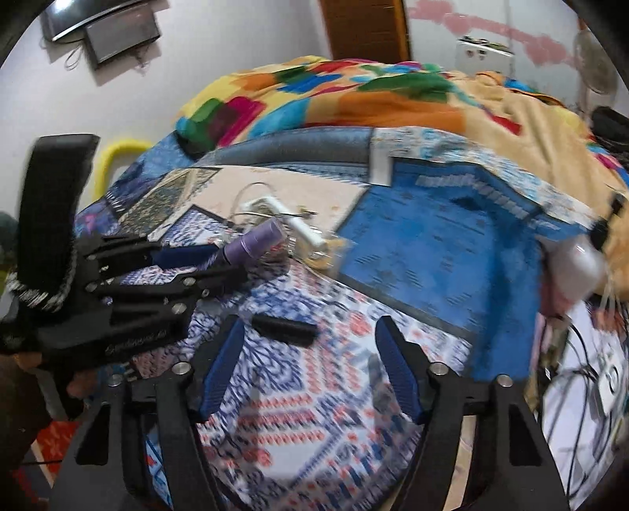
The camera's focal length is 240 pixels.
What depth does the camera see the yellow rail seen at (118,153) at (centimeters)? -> 84.3 centimeters.
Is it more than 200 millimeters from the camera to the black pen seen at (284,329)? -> No.
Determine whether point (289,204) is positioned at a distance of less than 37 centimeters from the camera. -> Yes.
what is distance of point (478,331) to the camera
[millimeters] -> 124 millimeters.
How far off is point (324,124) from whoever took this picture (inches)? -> 12.4 inches.
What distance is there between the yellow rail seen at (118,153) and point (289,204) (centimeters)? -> 119.3 centimeters.
